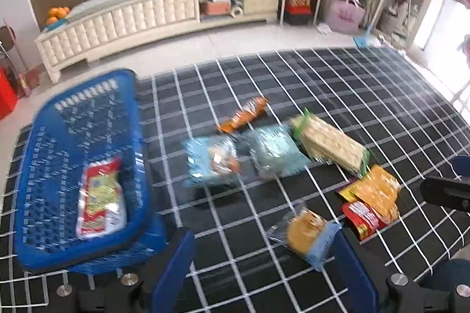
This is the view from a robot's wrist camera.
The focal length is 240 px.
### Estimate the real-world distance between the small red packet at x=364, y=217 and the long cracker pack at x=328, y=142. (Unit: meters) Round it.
0.12 meters

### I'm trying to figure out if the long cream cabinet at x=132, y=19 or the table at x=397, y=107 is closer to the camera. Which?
the table

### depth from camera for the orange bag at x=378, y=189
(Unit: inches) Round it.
13 inches

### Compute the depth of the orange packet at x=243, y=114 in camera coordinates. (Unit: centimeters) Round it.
37 centimeters

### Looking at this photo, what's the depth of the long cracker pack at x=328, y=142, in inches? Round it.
14 inches

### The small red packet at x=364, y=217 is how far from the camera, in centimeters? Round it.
29 centimeters

